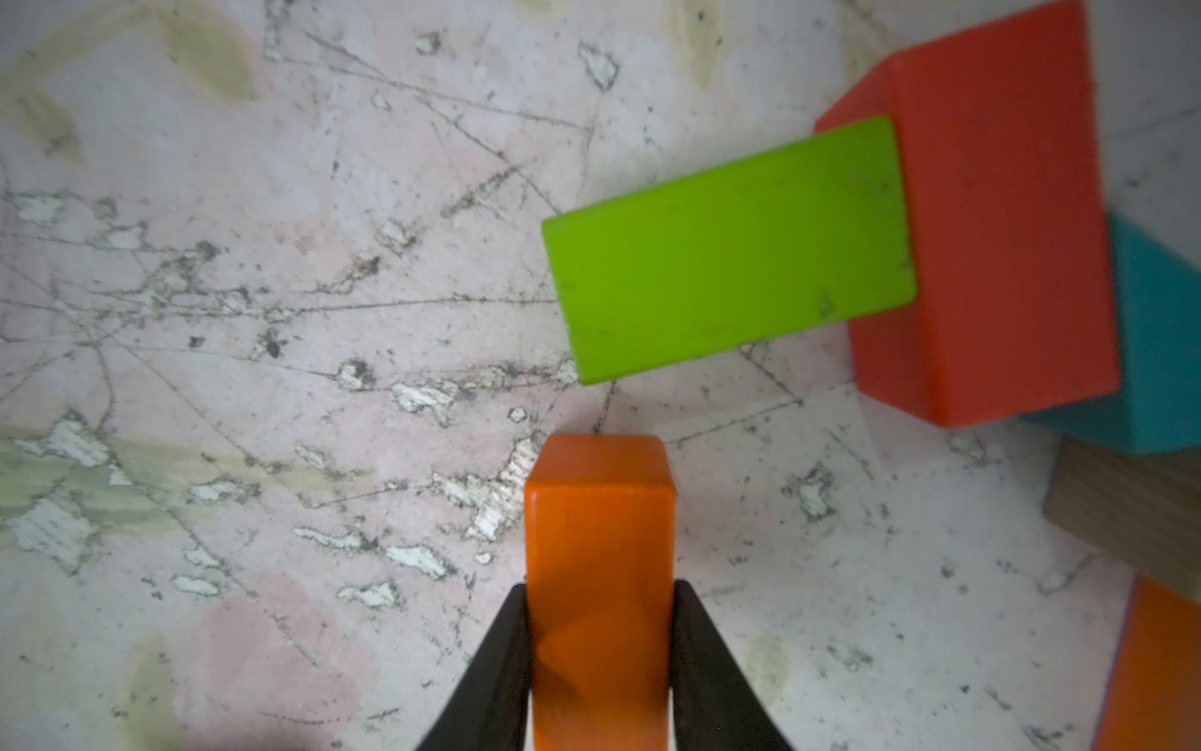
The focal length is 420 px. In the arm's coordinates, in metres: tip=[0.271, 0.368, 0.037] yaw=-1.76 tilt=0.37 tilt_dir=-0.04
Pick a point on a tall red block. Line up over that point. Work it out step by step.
Tall red block: pixel (986, 214)
Where the gripper would land: (597, 609)
Gap right in the picture ~ 0.064 m
Gap up in the picture ~ 0.077 m
Picture right, in the arm's axes = (cos(yaw), sin(yaw)) = (cos(-1.76), sin(-1.76)) = (-0.188, -0.982)
Picture up, in the arm's axes = (-sin(yaw), cos(yaw)) = (0.982, -0.188)
Move = gap right * picture right + gap up * picture up = 0.064 * (-0.188, -0.982) + 0.077 * (0.982, -0.188) = (0.064, -0.077) m
Goal = tip + move = (0.271, 0.368) + (0.064, -0.077) = (0.335, 0.291) m
Length of the move = sqrt(0.064**2 + (-0.077)**2) = 0.100 m
Lined up already (within 0.02 m)? 0.100 >= 0.02, so no
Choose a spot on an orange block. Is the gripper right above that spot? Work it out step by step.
Orange block: pixel (598, 514)
Where the gripper would land: (597, 609)
Gap right in the picture ~ 0.001 m
Gap up in the picture ~ 0.027 m
Picture right, in the arm's axes = (cos(yaw), sin(yaw)) = (cos(-1.76), sin(-1.76)) = (-0.188, -0.982)
Picture up, in the arm's axes = (-sin(yaw), cos(yaw)) = (0.982, -0.188)
Move = gap right * picture right + gap up * picture up = 0.001 * (-0.188, -0.982) + 0.027 * (0.982, -0.188) = (0.026, -0.006) m
Goal = tip + move = (0.271, 0.368) + (0.026, -0.006) = (0.297, 0.362) m
Length of the move = sqrt(0.026**2 + (-0.006)**2) = 0.027 m
Lined up (within 0.02 m)? 0.027 >= 0.02, so no
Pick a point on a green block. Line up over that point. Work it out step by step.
Green block: pixel (727, 255)
Where the gripper would land: (597, 609)
Gap right in the picture ~ 0.023 m
Gap up in the picture ~ 0.072 m
Picture right, in the arm's axes = (cos(yaw), sin(yaw)) = (cos(-1.76), sin(-1.76)) = (-0.188, -0.982)
Picture up, in the arm's axes = (-sin(yaw), cos(yaw)) = (0.982, -0.188)
Move = gap right * picture right + gap up * picture up = 0.023 * (-0.188, -0.982) + 0.072 * (0.982, -0.188) = (0.066, -0.036) m
Goal = tip + move = (0.271, 0.368) + (0.066, -0.036) = (0.337, 0.332) m
Length of the move = sqrt(0.066**2 + (-0.036)**2) = 0.075 m
Lined up already (within 0.02 m)? 0.075 >= 0.02, so no
